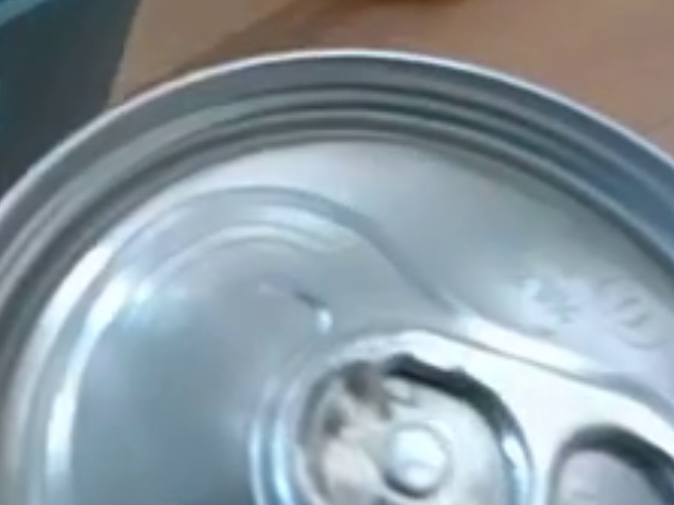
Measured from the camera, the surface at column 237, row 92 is 6 centimetres away.
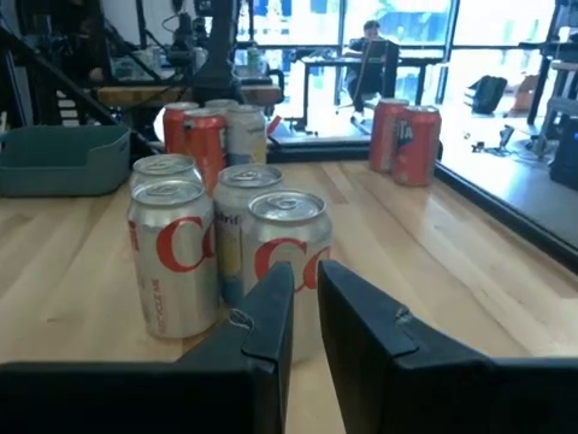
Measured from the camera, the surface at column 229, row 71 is 67 centimetres away.
